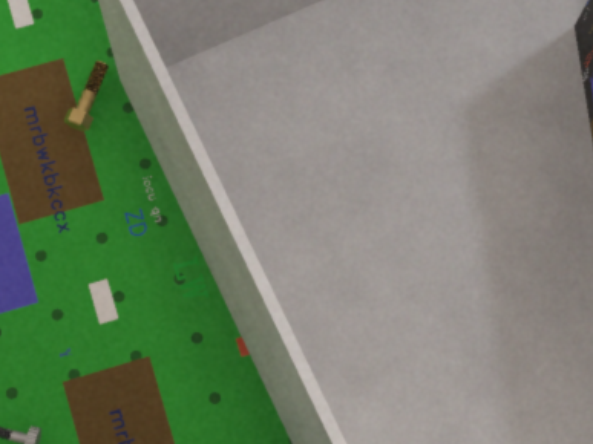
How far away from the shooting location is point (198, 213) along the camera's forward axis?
0.678 m

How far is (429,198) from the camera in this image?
0.787m

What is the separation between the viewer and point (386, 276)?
2.545ft

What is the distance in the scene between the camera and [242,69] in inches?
31.61

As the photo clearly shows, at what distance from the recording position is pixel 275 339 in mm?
578

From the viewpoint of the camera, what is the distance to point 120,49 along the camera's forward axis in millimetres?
699

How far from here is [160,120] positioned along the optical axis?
653 millimetres

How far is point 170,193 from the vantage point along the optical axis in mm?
787
